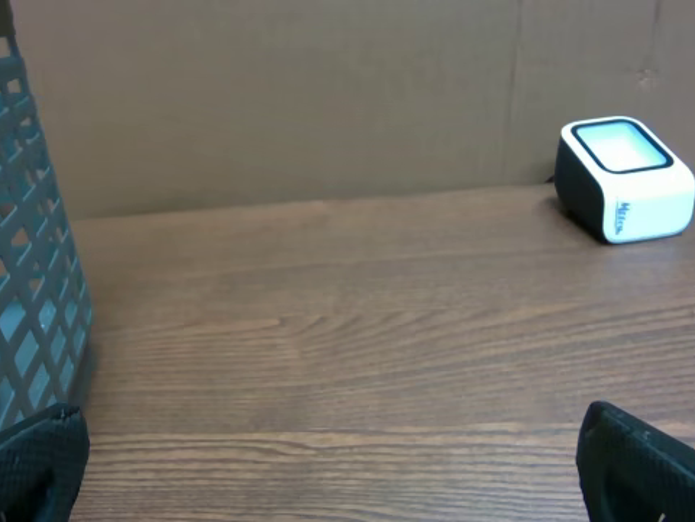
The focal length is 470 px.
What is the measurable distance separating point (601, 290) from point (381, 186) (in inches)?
12.07

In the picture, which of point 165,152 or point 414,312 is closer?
point 414,312

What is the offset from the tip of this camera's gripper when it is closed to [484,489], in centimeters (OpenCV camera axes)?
(8.1, 9.1, 16.6)

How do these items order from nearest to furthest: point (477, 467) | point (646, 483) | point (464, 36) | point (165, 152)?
point (646, 483) < point (477, 467) < point (464, 36) < point (165, 152)

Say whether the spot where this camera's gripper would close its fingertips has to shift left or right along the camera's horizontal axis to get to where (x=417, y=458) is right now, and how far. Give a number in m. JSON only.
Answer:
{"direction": "right", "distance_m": 0.047}

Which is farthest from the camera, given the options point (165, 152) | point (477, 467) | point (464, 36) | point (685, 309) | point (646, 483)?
point (165, 152)

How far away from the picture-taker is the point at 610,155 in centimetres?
47.5

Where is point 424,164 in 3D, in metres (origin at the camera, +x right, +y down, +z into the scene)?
(0.099, -0.124, 0.612)

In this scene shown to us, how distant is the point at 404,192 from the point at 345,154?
0.094 m

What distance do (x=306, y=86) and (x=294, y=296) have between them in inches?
11.06

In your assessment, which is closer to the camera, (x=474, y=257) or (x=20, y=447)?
(x=20, y=447)

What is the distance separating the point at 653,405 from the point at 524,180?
370 mm

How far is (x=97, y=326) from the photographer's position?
0.422 m

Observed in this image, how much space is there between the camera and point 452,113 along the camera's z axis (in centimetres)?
58.0

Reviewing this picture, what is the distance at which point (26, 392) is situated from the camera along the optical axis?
0.235m

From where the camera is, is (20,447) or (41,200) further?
(41,200)

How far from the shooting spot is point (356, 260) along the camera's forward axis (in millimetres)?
486

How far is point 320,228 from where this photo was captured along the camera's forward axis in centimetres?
55.8

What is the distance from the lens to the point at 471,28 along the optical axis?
0.533m

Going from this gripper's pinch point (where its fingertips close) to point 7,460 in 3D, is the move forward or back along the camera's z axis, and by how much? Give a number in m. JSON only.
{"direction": "back", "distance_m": 0.025}

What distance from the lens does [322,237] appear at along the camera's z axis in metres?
0.539

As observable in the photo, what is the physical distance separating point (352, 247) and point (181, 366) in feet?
0.728

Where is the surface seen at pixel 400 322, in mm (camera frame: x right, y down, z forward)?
(43, 51, 392)

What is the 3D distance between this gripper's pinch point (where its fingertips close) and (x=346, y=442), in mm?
214

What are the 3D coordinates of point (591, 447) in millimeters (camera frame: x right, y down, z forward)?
(44, 33, 86)

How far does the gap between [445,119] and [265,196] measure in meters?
0.255

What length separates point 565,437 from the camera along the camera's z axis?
11.23 inches
